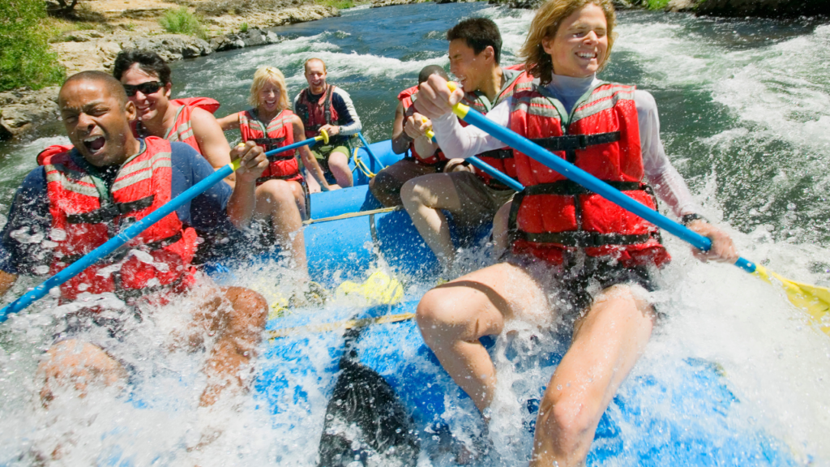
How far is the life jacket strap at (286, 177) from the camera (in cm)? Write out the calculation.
Endpoints: (256, 180), (303, 176)
Physical size ≈ 32.8 cm
Apparent size = √((303 − 256)² + (180 − 176)²) = 47 px
Focal length ≈ 520 px
Distance = focal length × physical size ÷ apparent size = 520 × 32.8 ÷ 47 = 362.9 cm
